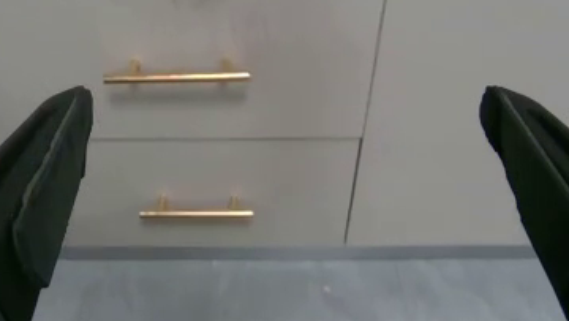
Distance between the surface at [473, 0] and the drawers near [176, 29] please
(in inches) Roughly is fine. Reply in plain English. Approximately 11 inches.
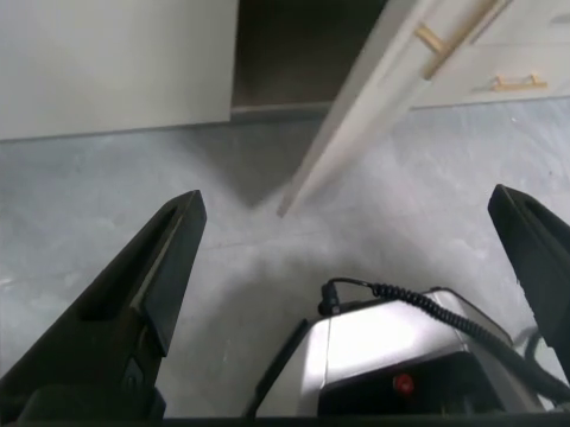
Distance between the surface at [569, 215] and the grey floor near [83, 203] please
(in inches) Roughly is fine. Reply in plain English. Approximately 46 inches.
